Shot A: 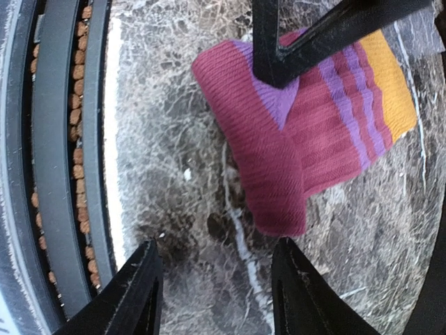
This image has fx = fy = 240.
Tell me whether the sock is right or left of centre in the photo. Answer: right
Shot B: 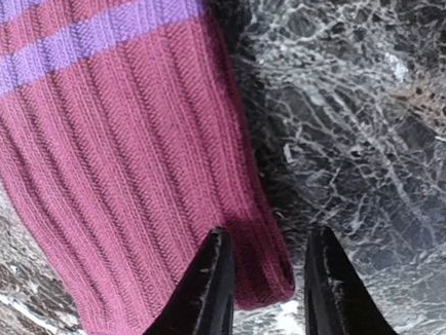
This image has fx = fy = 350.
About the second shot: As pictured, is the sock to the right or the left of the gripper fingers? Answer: left
